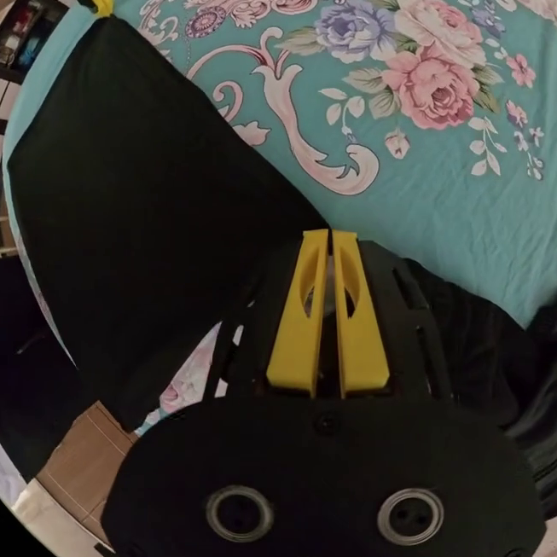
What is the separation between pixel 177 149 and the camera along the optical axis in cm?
21.8

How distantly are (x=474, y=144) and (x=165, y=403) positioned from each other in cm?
48.4

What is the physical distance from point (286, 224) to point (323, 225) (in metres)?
0.034

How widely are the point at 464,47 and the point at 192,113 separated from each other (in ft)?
0.998

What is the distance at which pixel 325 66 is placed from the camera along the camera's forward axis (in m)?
0.166

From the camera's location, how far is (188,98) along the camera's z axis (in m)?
0.202

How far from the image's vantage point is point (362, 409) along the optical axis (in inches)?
2.01

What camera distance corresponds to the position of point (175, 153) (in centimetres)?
21.9

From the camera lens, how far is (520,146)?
132mm

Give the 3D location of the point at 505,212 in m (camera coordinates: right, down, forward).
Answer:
(0.222, -0.056, 0.159)

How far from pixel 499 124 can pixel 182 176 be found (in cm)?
33.2

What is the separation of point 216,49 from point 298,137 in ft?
0.504

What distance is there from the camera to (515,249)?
0.542 feet

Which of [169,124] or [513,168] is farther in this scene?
[169,124]

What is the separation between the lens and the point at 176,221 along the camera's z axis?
234 millimetres

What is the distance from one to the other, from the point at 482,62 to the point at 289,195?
25.9 centimetres

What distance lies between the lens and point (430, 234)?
184mm

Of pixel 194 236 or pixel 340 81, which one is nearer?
pixel 340 81

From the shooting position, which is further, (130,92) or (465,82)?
(130,92)

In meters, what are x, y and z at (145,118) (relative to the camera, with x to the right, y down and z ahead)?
(-0.165, -0.173, 0.218)

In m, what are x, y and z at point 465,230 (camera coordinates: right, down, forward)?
(0.173, -0.039, 0.174)
